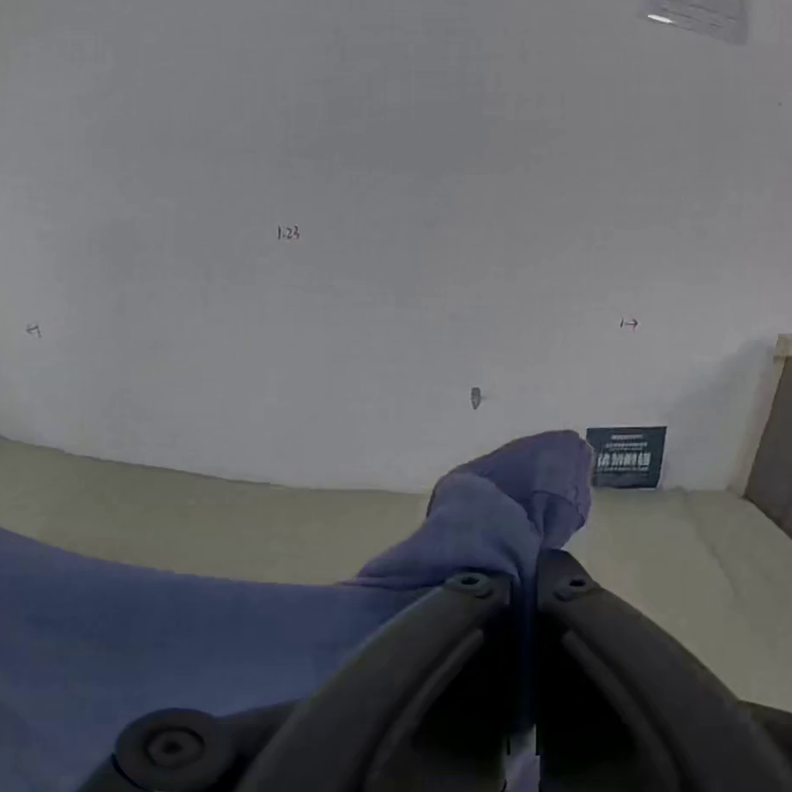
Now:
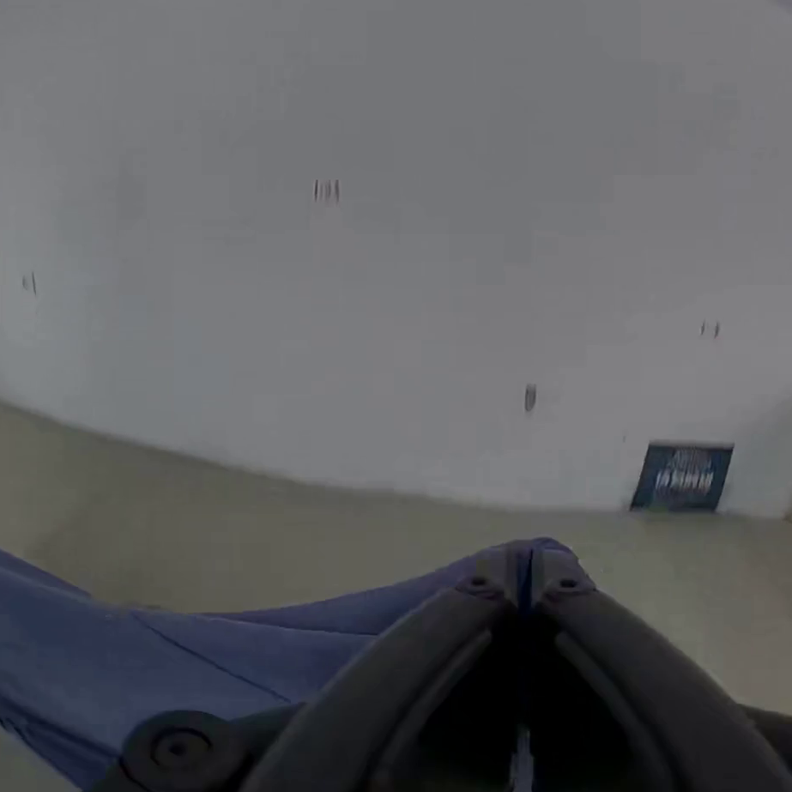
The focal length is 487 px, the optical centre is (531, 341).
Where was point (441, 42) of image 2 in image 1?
[371, 100]
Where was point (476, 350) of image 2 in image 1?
[424, 359]
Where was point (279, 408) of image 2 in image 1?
[263, 423]
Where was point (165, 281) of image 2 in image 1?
[156, 321]
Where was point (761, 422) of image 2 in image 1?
[689, 402]
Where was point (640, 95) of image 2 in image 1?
[546, 128]
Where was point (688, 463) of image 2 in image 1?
[625, 444]
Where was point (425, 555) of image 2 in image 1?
[394, 537]
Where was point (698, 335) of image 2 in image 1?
[618, 331]
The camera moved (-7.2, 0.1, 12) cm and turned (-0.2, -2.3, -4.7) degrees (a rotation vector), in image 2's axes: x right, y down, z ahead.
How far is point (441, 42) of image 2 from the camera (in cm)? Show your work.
In image 1: (371, 100)
Lens distortion: too large to triangulate
Estimated depth: about 57.3 cm
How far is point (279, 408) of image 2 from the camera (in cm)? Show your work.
In image 1: (263, 423)
Lens distortion: too large to triangulate
Estimated depth: about 71.4 cm
